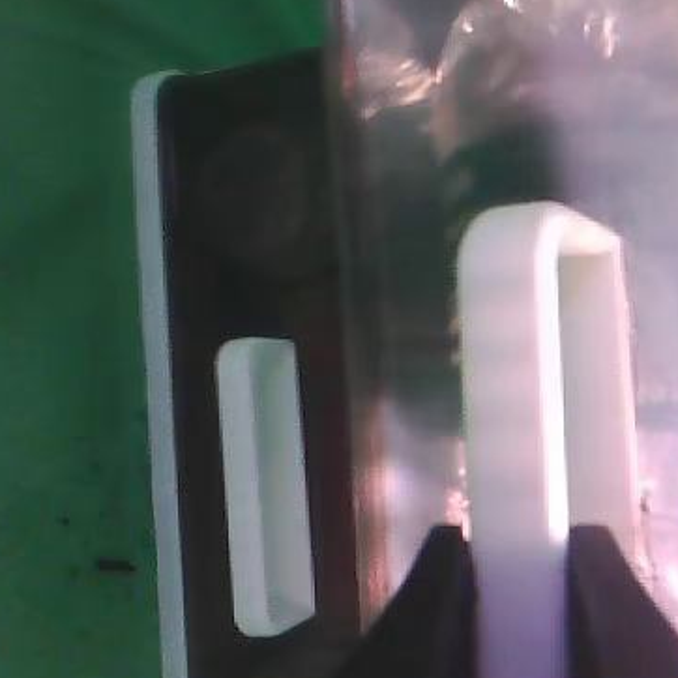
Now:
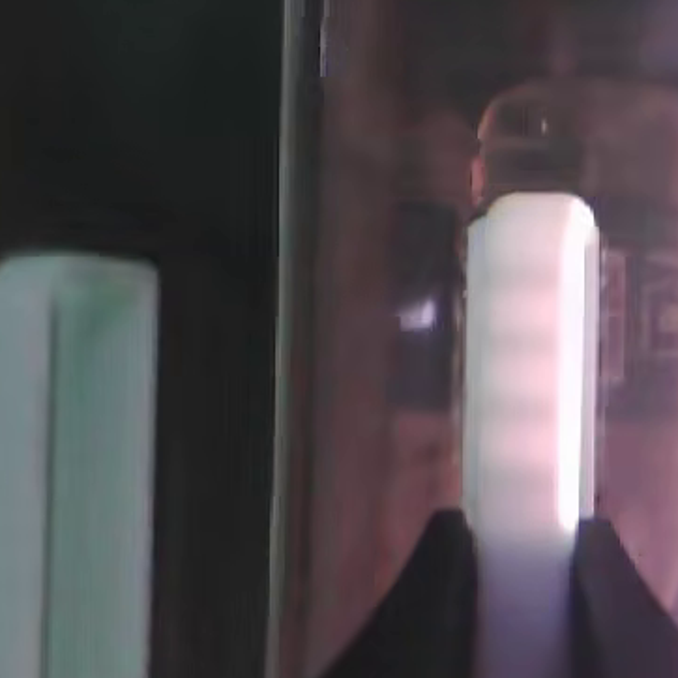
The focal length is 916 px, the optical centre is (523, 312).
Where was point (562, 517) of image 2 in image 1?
moved
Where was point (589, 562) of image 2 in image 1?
on the gripper
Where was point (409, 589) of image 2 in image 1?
on the gripper
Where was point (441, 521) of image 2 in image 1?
on the gripper
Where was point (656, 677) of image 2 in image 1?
on the gripper
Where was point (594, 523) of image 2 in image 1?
on the gripper
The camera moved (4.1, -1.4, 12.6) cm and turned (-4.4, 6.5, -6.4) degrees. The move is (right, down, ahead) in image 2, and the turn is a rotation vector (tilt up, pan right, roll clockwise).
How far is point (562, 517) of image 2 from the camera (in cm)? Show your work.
In image 1: it moved, so can't triangulate
Depth ≈ 10.5 cm
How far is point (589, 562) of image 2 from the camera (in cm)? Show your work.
In image 1: it moves with the camera, so can't triangulate
Depth ≈ 10.2 cm
